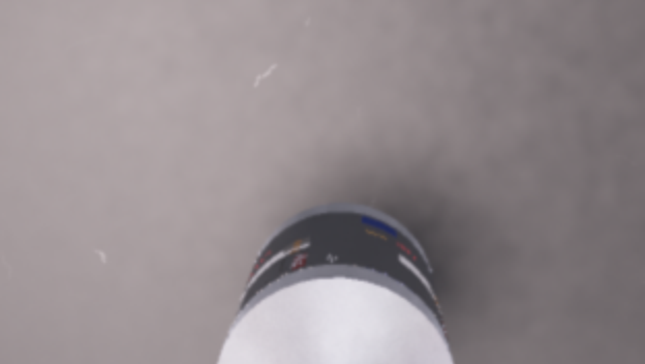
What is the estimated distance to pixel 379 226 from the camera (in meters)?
0.36

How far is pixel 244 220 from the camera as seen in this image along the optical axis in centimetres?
39.0

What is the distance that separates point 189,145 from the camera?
38.6 centimetres

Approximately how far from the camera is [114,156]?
38.8 centimetres

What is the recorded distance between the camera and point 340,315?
11.07 inches

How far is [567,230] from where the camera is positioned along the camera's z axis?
387 mm

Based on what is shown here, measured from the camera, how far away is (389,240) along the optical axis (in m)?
0.35

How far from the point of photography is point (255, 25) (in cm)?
37.8

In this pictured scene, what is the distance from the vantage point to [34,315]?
0.40m
